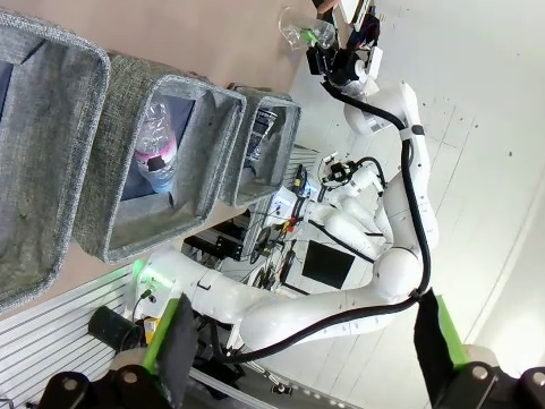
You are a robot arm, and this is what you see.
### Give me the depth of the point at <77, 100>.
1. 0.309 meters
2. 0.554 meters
1.

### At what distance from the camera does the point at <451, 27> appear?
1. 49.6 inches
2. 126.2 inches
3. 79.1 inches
2.

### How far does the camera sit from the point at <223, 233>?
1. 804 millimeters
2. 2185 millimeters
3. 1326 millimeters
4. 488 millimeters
2.

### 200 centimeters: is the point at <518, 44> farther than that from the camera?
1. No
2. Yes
2.

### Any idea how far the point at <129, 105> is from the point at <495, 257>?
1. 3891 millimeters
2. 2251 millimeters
1.

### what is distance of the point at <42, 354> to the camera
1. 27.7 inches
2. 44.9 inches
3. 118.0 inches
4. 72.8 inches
1.

